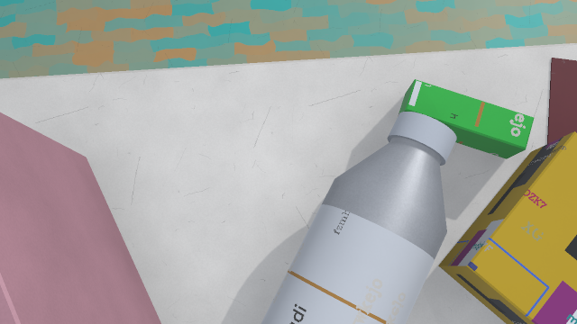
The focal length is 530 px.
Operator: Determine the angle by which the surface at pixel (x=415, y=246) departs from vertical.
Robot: around 61 deg
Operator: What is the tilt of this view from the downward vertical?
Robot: around 11 deg
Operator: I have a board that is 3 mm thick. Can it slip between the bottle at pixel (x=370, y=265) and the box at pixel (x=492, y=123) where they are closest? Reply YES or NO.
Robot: YES
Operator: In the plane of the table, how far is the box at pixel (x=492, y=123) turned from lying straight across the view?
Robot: around 19 deg
